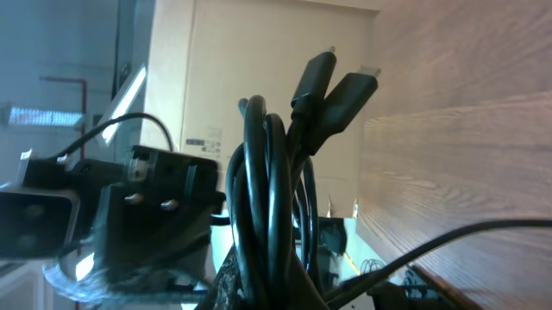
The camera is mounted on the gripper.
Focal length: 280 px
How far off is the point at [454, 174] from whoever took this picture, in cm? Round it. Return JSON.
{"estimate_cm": 53}
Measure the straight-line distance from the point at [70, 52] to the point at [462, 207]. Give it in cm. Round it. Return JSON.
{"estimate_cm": 401}
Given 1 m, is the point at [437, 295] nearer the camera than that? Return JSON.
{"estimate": true}
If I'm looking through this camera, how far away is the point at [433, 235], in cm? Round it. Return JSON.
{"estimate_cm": 57}
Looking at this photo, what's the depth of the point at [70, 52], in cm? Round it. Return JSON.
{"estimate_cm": 319}
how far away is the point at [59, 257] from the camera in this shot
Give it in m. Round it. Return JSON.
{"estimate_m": 0.18}
